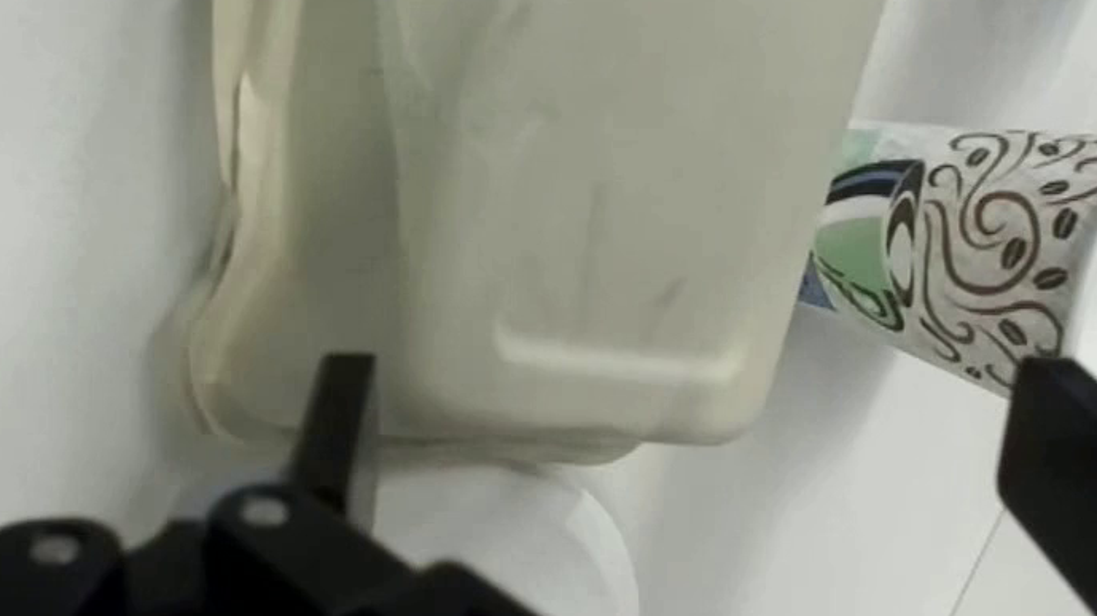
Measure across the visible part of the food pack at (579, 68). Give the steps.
Real span ≈ 13.5 cm
Opposite edges: (213, 42), (857, 89)
Span in pixels = sqrt((857 - 213)^2 + (89 - 42)^2) = 646 px
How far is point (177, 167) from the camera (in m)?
0.236
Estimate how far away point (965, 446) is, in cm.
56.6
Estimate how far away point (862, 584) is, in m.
0.523
